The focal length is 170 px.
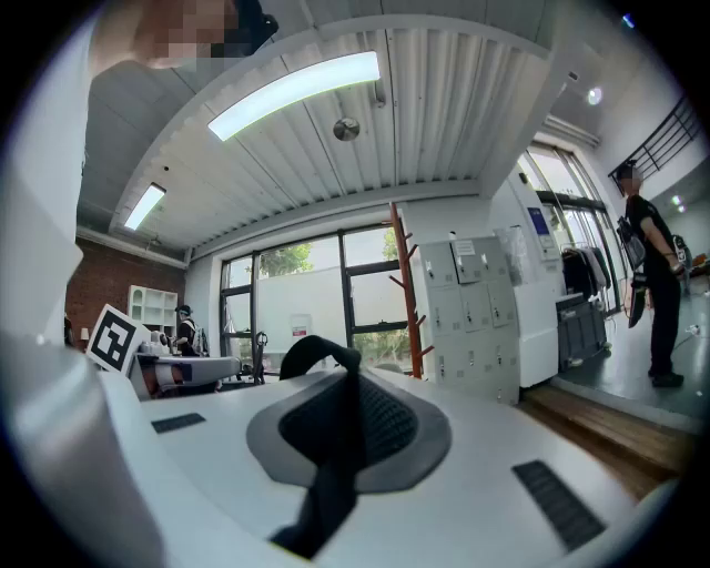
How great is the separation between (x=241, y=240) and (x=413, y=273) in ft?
9.527

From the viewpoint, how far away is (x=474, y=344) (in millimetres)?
1315

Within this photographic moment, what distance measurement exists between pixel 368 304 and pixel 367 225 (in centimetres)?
121.7

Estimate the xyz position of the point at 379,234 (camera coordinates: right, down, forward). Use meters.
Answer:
(0.346, -0.777, 2.491)

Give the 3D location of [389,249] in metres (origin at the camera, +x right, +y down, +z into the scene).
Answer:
(0.483, -0.537, 2.421)

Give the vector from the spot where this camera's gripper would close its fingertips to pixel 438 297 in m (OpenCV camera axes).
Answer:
(0.756, 0.064, 1.342)

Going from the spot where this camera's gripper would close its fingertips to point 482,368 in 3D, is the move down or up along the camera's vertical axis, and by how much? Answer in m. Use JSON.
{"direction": "down", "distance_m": 0.732}

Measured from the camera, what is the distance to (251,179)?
1.652 meters

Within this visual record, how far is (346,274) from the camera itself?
2388mm

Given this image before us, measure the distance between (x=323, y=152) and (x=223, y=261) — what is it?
303.3 centimetres

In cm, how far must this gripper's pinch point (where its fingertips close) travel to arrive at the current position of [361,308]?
221.1

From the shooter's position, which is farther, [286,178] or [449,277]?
[286,178]

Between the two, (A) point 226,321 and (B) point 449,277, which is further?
(A) point 226,321

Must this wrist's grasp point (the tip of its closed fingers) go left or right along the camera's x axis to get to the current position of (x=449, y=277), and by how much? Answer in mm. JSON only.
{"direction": "right", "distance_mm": 876}

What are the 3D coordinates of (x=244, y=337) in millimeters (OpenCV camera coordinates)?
(-2066, 965, 2655)

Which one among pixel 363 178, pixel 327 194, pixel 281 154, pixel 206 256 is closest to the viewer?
pixel 281 154

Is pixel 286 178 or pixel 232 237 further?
pixel 232 237

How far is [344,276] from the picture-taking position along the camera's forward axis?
2.374 metres

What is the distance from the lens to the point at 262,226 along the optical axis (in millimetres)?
2432

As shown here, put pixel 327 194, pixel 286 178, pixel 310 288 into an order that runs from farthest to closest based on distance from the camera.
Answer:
pixel 310 288 → pixel 327 194 → pixel 286 178

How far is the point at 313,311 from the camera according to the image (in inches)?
96.12

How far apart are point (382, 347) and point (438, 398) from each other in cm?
227.4

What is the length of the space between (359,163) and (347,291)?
5.404ft

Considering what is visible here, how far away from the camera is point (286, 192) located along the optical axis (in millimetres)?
2011

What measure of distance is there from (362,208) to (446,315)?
5.806 feet

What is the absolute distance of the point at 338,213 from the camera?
7.537 feet

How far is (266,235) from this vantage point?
8.185ft
